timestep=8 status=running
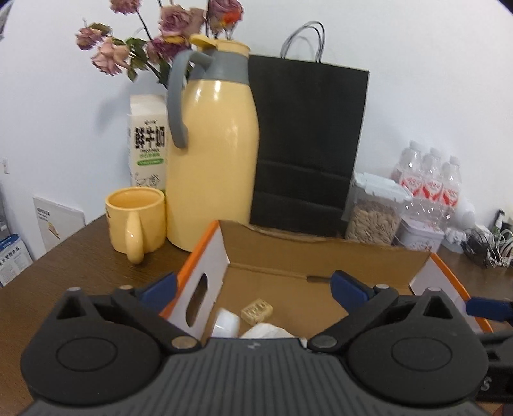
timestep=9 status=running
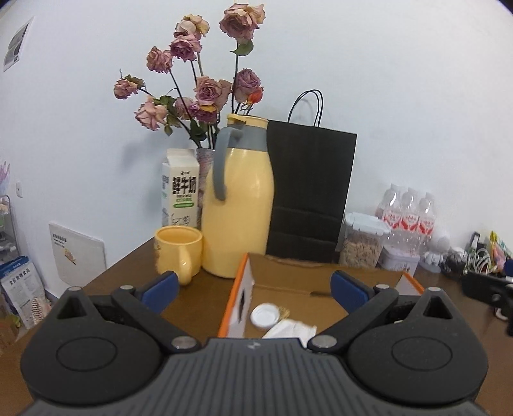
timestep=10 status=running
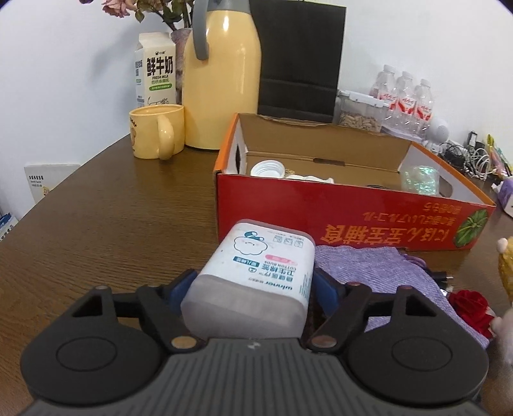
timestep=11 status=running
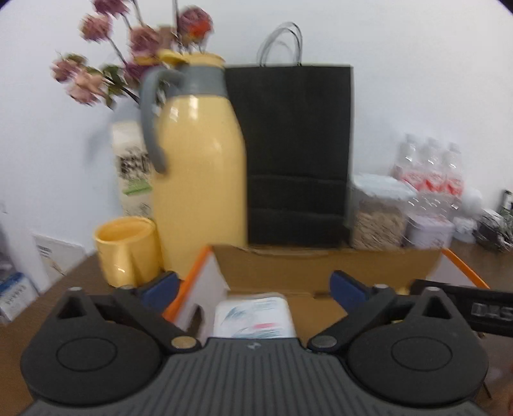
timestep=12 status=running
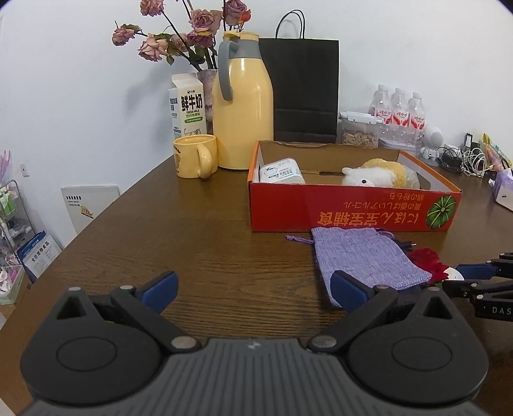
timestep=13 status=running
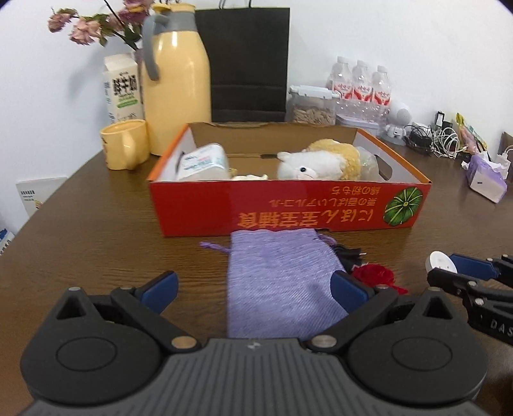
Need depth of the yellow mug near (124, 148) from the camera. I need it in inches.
13.9

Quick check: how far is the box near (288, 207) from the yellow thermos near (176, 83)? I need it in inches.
12.5

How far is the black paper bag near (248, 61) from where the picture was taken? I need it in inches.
18.5

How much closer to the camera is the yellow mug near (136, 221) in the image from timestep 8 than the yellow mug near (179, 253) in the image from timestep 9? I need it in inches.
4.5

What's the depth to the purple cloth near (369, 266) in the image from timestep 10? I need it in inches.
7.1

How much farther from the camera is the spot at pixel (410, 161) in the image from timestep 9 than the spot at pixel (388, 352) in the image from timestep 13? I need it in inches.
21.1

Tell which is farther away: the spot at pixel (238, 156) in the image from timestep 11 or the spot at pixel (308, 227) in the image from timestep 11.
spot at pixel (308, 227) in the image from timestep 11

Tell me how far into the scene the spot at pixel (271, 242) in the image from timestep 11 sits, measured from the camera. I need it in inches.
17.8

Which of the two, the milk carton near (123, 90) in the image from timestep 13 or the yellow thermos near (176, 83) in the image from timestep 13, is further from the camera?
milk carton

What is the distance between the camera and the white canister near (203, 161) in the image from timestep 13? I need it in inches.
11.1

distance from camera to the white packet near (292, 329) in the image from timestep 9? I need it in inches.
11.8

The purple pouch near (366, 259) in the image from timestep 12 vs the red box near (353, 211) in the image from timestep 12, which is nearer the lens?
purple pouch

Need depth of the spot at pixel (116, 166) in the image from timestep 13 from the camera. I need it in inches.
15.8

